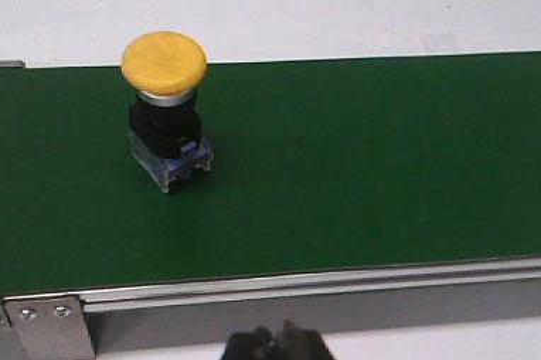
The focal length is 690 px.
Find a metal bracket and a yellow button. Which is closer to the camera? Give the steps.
Metal bracket: at (50, 323), depth ≈ 33.7 cm
Yellow button: at (163, 64), depth ≈ 30.2 cm
Compare the depths: 30.2 < 33.7
Closer to the camera: yellow button
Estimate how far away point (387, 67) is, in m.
0.427
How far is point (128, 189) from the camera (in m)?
0.359
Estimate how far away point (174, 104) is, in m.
0.313
